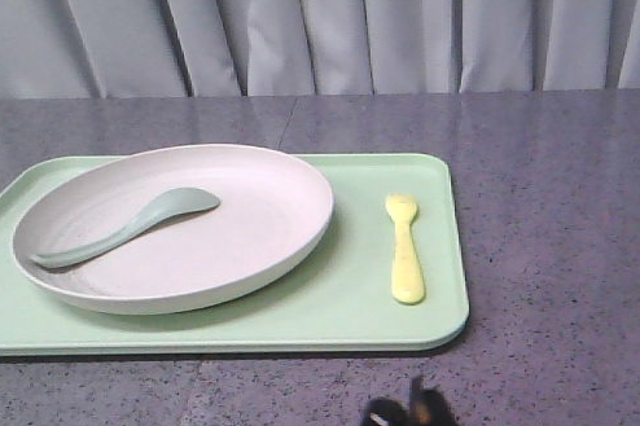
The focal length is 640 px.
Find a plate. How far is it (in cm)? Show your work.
Pixel: (201, 260)
Edges: (13, 256), (332, 203)
Size in the image = √((332 - 13)² + (256 - 203)²) = 323 px
Physical size ≈ 21.5 cm
Distance from the camera = focal length × physical size / size in the image = 640 × 21.5 / 323 = 42.6 cm
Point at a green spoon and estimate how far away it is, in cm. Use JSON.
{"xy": [182, 201], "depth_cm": 50.6}
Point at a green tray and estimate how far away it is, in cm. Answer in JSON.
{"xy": [334, 304], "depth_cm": 42.3}
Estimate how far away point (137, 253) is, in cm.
46.9
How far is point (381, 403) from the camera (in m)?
0.108
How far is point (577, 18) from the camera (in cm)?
72.8
